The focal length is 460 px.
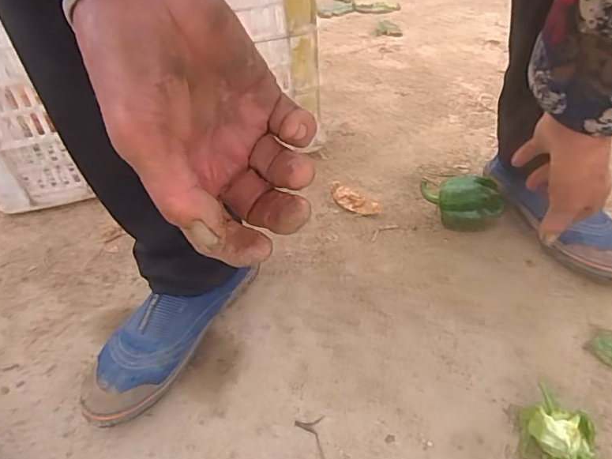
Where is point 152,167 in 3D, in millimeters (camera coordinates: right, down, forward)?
(-60, -24, 181)

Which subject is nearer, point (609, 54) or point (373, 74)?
point (609, 54)

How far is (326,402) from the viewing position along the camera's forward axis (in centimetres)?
42.1

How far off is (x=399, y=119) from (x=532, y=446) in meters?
0.569

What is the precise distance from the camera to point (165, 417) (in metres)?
0.421

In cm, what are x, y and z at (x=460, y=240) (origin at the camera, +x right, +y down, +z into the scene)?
(18.9, 1.4, 57.2)

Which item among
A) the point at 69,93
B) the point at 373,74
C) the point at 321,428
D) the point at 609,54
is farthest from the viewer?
the point at 373,74

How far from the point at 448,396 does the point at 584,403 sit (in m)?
0.114

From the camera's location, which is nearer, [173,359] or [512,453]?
[512,453]

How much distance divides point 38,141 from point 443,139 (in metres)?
0.595

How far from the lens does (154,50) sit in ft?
0.591

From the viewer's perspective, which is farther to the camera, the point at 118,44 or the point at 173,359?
the point at 173,359

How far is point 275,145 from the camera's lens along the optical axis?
22.9 centimetres

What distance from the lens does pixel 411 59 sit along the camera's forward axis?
102.2 cm

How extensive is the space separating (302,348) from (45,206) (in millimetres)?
456

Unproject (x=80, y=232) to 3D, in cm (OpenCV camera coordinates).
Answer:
(-31.0, 0.5, 63.4)

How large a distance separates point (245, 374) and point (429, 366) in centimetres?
17.7

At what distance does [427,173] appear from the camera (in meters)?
0.684

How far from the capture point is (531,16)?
0.437 meters

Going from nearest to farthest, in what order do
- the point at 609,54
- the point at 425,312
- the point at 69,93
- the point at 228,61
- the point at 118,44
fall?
the point at 118,44
the point at 228,61
the point at 609,54
the point at 69,93
the point at 425,312

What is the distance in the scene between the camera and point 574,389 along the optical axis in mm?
413

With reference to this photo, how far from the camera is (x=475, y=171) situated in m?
0.689

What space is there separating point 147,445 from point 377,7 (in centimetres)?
126.0
